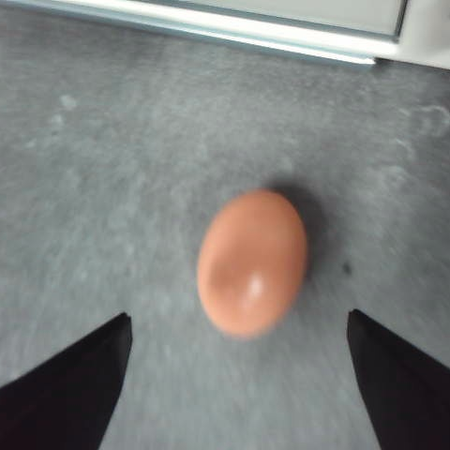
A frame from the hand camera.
forward fingertip travel left to the egg (cm) = 4.1
the egg lateral position vs fingertips (cm; positive means left) = -0.4
